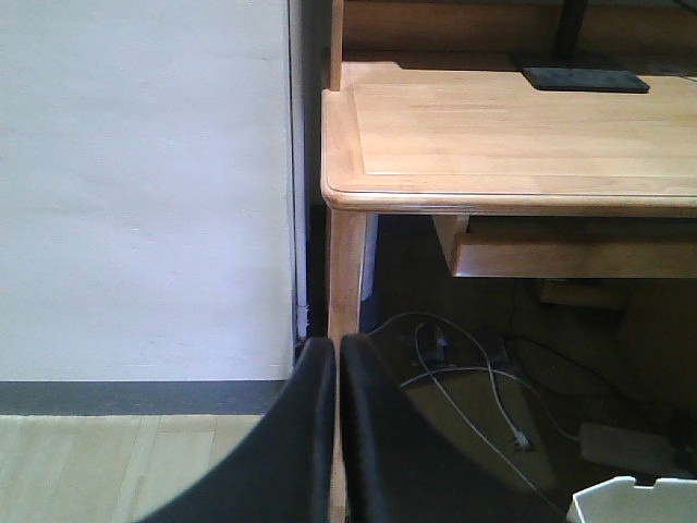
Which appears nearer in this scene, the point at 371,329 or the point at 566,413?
the point at 566,413

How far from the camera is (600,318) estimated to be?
1.495m

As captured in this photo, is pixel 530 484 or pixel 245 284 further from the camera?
pixel 530 484

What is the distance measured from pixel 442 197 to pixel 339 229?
114mm

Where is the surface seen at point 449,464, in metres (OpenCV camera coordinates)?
(0.015, 0.029, 0.070)

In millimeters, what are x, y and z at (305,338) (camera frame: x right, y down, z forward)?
(-66, 214, 1156)

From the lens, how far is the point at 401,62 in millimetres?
904

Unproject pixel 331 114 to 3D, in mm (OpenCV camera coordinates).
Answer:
(-6, -163, 708)

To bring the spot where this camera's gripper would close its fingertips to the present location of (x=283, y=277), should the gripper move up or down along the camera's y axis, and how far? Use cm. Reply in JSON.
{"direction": "down", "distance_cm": 4.0}

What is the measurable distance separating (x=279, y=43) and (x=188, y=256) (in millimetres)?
401

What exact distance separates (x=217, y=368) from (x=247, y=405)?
0.394ft

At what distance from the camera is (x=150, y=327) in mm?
1031

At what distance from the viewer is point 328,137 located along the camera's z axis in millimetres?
643

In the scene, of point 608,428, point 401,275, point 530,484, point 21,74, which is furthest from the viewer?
point 401,275

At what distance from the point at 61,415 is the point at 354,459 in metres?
1.262

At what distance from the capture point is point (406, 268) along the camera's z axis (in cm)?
165.3

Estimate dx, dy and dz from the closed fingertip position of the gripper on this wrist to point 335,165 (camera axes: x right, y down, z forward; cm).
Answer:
(-0.1, -11.1, 46.9)

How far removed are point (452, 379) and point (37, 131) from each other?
1.011 meters

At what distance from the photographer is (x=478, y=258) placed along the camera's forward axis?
0.594 m

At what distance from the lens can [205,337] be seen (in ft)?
3.449

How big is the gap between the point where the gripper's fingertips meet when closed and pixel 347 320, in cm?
54.6

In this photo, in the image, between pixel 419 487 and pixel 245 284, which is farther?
pixel 245 284

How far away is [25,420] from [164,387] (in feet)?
1.002

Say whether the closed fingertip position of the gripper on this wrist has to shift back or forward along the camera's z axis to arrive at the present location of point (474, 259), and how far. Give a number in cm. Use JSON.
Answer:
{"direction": "forward", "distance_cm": 47.4}

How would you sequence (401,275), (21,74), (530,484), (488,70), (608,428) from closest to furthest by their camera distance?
(21,74)
(488,70)
(530,484)
(608,428)
(401,275)

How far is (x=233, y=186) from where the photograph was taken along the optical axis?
0.865m

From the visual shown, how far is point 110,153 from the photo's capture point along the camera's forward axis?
32.45 inches
